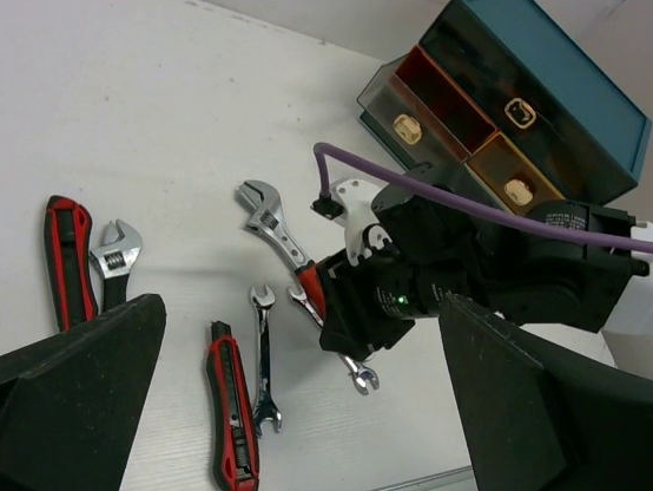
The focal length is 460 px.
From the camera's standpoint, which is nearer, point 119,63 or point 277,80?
point 119,63

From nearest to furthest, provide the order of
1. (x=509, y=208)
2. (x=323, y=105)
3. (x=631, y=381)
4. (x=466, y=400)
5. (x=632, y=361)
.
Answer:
(x=631, y=381) → (x=466, y=400) → (x=509, y=208) → (x=323, y=105) → (x=632, y=361)

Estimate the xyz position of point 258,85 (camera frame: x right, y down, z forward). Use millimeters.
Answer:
(-97, -228, 658)

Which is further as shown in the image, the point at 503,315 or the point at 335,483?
the point at 335,483

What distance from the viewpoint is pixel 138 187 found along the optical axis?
0.485 metres

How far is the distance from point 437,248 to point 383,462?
10.77 inches

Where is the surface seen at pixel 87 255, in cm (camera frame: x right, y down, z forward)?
(-21.8, 0.9, 41.4)

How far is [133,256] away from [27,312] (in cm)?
9.9

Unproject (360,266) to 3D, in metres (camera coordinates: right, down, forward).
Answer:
(0.029, 0.018, 0.395)

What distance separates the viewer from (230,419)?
40.2cm

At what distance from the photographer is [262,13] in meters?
0.740

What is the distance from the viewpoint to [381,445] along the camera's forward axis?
0.480 metres

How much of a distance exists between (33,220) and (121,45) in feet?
0.897

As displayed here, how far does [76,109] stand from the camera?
1.616 feet

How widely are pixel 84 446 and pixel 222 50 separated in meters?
0.653

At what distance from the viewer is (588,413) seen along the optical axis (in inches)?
2.67

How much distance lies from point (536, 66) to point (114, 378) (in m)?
0.621

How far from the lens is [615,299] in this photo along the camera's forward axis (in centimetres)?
27.8

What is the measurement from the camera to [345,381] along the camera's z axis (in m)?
0.496

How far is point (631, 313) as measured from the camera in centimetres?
28.1

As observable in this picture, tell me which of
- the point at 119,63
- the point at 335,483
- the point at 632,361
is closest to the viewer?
the point at 335,483

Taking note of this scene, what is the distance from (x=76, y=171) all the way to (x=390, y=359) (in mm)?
397

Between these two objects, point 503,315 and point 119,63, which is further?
point 119,63
